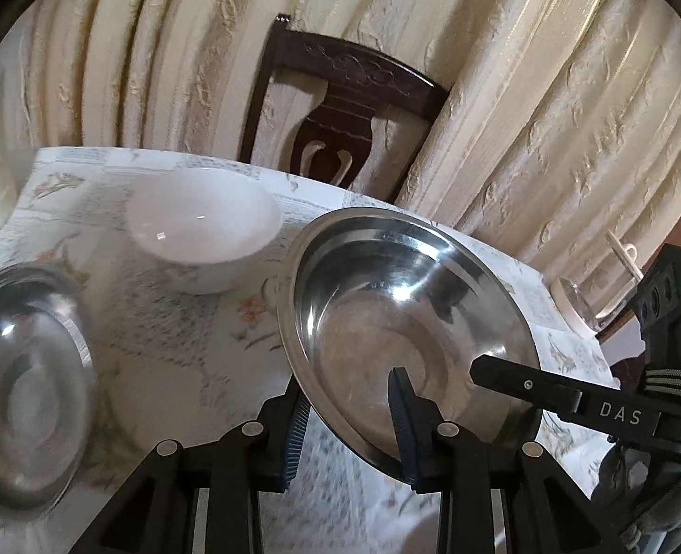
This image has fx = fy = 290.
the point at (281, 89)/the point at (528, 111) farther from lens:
The point at (281, 89).
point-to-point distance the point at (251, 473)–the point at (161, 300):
6.4 inches.
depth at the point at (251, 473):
2.4 inches.
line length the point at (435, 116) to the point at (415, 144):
3.5 inches.
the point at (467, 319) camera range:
7.3 inches.
